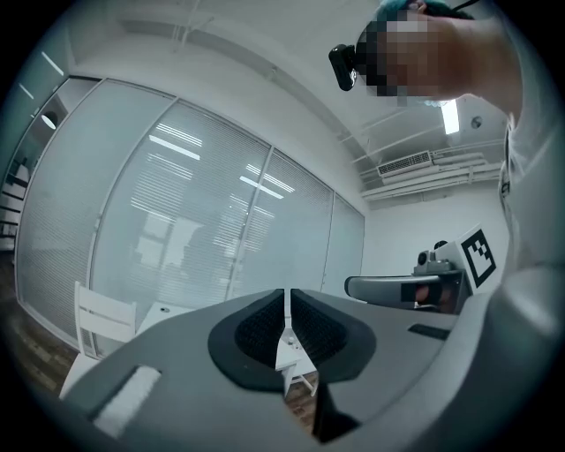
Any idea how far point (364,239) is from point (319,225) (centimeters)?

Roughly 133.4 centimeters.

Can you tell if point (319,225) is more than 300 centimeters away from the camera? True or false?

False

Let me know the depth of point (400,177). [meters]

About 1.694 meters.

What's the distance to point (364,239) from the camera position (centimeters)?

Maybe 229.8 centimeters.

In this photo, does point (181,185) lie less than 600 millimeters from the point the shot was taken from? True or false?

False

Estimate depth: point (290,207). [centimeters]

Depth: 137.1 centimeters.

